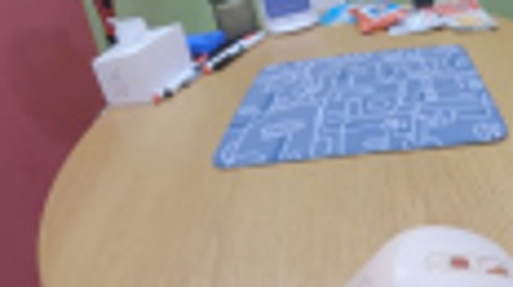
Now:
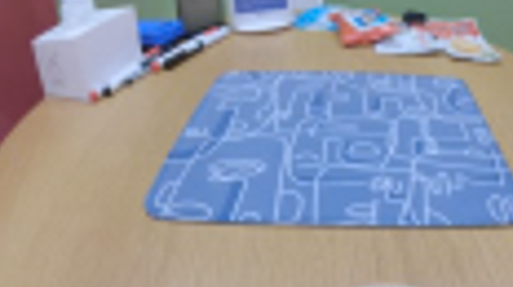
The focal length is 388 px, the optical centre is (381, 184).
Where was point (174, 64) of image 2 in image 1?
[222, 65]
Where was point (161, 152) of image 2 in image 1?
[222, 126]
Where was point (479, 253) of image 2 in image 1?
[466, 162]
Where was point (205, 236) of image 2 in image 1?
[261, 173]
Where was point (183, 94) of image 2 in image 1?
[233, 87]
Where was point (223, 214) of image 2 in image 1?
[273, 156]
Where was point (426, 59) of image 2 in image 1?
[432, 34]
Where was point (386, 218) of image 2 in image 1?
[394, 145]
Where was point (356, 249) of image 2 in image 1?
[371, 168]
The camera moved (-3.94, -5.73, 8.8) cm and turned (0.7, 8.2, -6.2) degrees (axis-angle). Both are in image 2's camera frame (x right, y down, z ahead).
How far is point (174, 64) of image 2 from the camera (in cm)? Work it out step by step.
Match in image 1: (222, 65)
Lens distortion: too large to triangulate
Depth: about 45.9 cm
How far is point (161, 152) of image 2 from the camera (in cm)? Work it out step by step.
Match in image 1: (222, 126)
Lens distortion: too large to triangulate
Depth: about 31.7 cm
